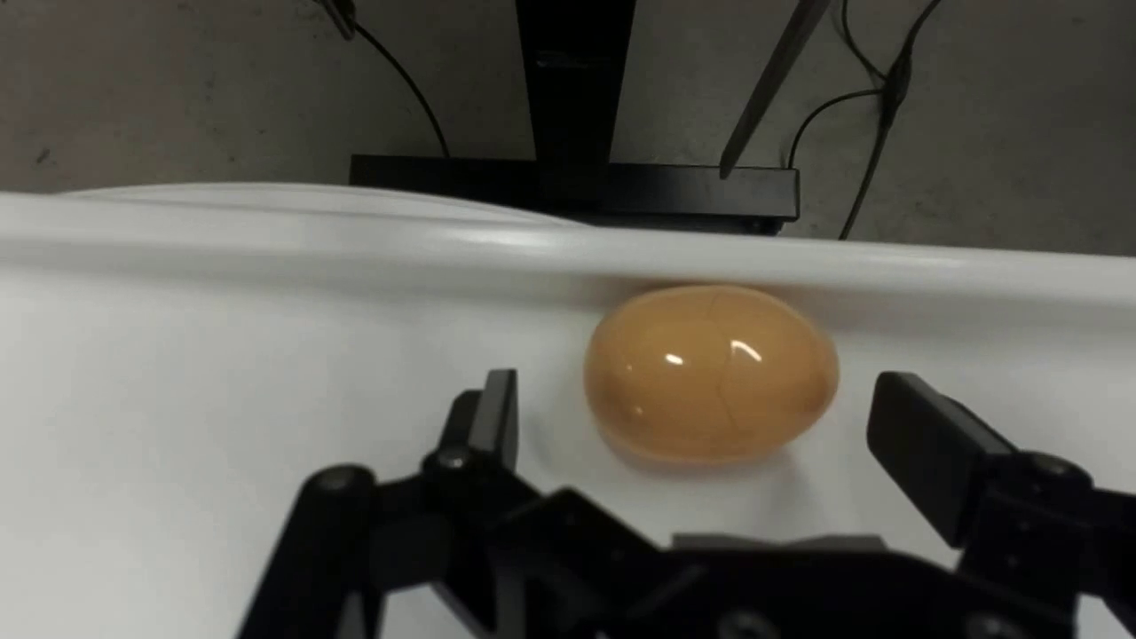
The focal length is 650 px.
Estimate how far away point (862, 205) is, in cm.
101.7
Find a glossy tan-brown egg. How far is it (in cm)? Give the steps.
Position in the image: (708, 374)
Edges: (584, 375), (839, 375)
Apparent span = 839 - 584 = 255 px
Physical span ~ 6.8 cm
Depth = focal length * physical span / apparent span = 650 * 6.8 / 255 = 17.3 cm
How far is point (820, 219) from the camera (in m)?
1.017
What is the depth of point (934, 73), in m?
1.033
